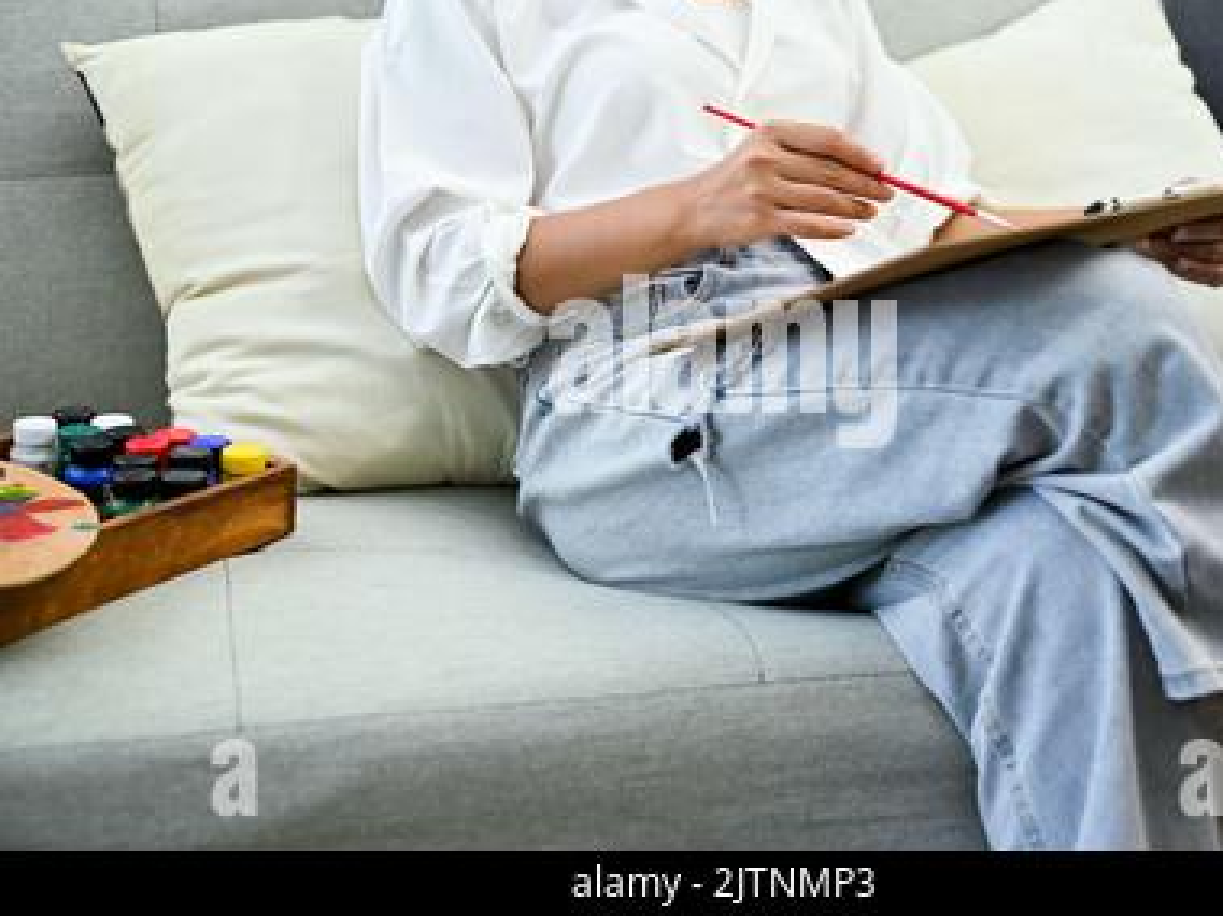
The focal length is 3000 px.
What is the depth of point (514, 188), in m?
2.422
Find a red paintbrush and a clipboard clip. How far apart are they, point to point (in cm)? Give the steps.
Red paintbrush: pixel (892, 182), depth ≈ 222.2 cm
Clipboard clip: pixel (1140, 201), depth ≈ 210.5 cm
Difference in the image plane ≈ 16.9 cm
Depth difference = 222.2 - 210.5 = 11.7 cm
Distance = sqrt(difference in the image plane^2 + depth difference^2) = sqrt(16.9^2 + 11.7^2) = 20.6 cm
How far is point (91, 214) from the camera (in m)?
2.643
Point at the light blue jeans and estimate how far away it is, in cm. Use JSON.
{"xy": [956, 514], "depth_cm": 215.6}
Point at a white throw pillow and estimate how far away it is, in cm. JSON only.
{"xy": [282, 259], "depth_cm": 256.0}
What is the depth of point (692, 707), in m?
2.165
